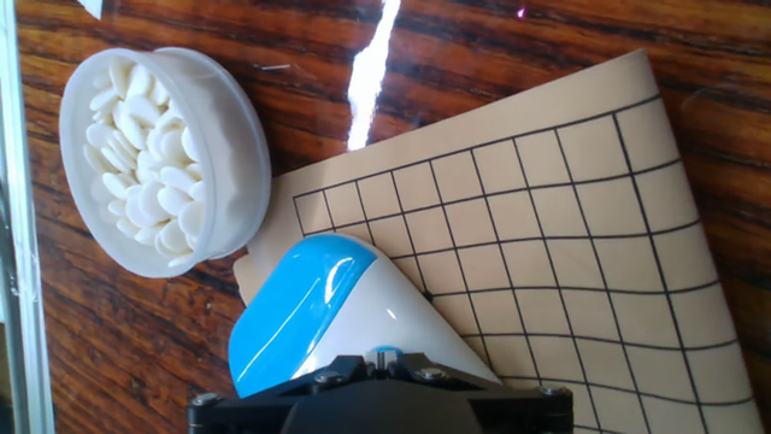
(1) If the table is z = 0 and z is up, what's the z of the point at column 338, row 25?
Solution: about 0.0 centimetres
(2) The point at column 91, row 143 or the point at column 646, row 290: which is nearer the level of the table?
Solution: the point at column 646, row 290
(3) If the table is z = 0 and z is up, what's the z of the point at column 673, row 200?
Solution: about 2.9 centimetres
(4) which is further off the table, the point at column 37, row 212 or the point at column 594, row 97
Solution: the point at column 594, row 97
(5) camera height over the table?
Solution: about 23.0 centimetres
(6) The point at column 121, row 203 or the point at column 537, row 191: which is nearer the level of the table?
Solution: the point at column 537, row 191
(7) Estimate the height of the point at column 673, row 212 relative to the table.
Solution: about 2.9 centimetres
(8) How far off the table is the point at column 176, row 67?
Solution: about 3.7 centimetres
